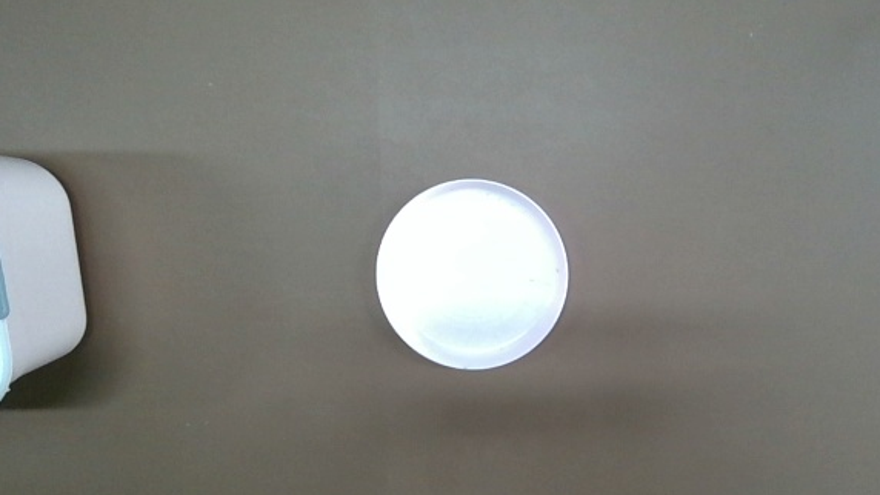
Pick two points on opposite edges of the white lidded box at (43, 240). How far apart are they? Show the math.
Real size ≈ 18.4 cm
Endpoints: (43, 168), (43, 365)
Size in the image = 365 - 168 = 197 px
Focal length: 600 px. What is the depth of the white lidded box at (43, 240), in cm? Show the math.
Depth = focal length · real size / size in the image = 600 · 18.4 / 197 = 56.0 cm
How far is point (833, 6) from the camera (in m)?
0.539
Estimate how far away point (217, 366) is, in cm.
61.5
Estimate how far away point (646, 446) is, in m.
0.626
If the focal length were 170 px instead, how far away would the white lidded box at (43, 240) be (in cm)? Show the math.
Depth = focal length · real size / size in the image = 170 · 18.4 / 197 = 15.9 cm
